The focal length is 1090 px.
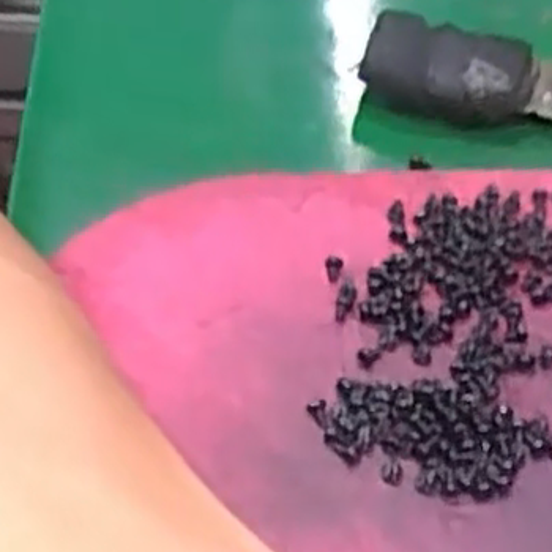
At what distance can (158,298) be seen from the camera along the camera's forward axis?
28.5 centimetres

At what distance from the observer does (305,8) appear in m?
0.370

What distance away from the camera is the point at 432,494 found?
0.251 m

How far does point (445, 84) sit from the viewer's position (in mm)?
332

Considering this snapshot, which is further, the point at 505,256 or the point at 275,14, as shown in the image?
the point at 275,14

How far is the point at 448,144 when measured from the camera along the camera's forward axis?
1.121ft

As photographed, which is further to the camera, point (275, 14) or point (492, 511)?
point (275, 14)

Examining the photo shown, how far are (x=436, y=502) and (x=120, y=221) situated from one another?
11.6 cm

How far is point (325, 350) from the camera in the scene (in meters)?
0.279

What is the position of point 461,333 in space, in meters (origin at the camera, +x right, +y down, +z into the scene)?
(0.048, 0.015, 0.281)

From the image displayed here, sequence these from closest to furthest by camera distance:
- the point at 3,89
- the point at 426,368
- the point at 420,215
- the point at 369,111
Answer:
the point at 426,368
the point at 420,215
the point at 369,111
the point at 3,89

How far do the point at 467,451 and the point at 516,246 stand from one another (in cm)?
6.7

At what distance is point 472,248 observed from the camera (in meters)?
0.295

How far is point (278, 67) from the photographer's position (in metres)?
0.366

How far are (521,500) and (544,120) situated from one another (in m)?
0.137

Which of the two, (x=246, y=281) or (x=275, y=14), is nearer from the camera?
(x=246, y=281)

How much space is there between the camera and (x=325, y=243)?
29.8cm

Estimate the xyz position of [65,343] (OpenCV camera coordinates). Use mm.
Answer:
(-40, 13, 215)

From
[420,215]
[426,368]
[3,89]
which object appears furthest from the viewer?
[3,89]

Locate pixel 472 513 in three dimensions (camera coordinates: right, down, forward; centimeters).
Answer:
(4.6, 5.6, 25.1)

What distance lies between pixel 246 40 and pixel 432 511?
0.183 meters

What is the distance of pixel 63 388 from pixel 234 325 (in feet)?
0.276

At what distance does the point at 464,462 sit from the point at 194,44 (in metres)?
0.183
